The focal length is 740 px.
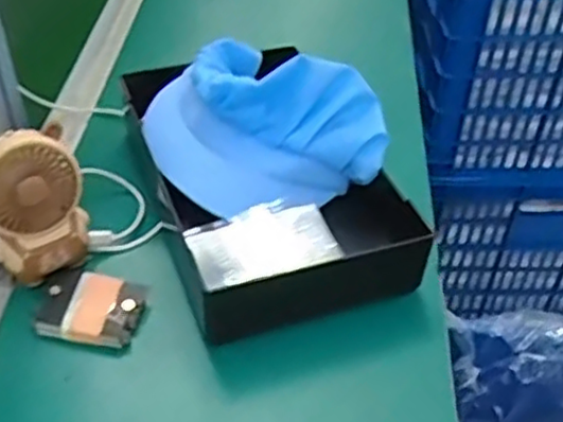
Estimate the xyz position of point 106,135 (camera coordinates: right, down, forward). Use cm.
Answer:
(-15.9, -6.9, 66.3)

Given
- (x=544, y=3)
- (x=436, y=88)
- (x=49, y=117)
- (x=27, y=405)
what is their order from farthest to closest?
(x=436, y=88) > (x=544, y=3) > (x=49, y=117) > (x=27, y=405)

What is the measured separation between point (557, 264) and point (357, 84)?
97.1 cm

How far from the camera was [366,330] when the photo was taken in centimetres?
53.5

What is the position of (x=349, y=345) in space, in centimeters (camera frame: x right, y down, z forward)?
(4.9, 9.7, 53.1)

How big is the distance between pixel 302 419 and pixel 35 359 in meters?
0.18

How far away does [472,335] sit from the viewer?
2.442 ft

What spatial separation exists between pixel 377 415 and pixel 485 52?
2.343 feet

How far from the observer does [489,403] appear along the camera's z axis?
2.321 ft

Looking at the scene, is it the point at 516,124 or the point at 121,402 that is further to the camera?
the point at 516,124

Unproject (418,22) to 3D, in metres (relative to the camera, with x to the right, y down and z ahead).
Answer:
(0.214, -0.295, 1.157)

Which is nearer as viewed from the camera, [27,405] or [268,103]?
[27,405]

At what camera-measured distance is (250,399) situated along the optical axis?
0.49 m

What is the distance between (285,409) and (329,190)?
0.18m

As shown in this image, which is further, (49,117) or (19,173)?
(49,117)

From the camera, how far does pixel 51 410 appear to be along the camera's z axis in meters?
0.46

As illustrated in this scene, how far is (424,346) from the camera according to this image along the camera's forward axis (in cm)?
52.7

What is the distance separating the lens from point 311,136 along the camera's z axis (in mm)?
568

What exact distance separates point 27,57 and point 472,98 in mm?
643

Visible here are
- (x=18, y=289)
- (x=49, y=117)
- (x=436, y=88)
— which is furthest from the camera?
(x=436, y=88)

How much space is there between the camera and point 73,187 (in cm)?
50.2

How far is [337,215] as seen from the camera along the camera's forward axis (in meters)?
0.59

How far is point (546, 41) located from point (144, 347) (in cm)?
81.2
